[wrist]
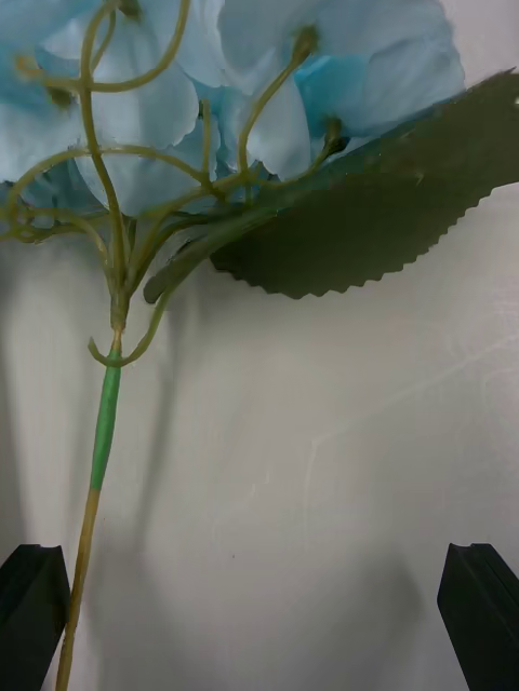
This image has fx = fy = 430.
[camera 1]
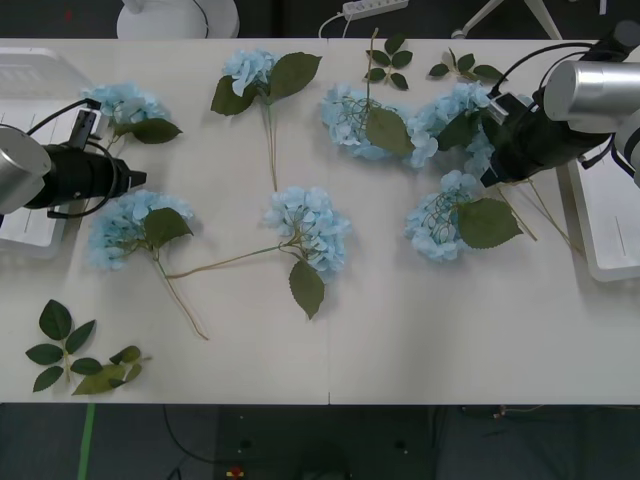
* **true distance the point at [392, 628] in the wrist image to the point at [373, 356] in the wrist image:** 77 mm
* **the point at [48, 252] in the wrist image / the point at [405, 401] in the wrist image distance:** 126 mm
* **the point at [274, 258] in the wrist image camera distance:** 139 mm
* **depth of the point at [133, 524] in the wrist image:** 123 mm
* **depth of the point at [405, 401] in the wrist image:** 130 mm
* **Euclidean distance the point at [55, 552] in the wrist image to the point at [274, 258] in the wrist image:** 102 mm
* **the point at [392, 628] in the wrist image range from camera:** 116 mm
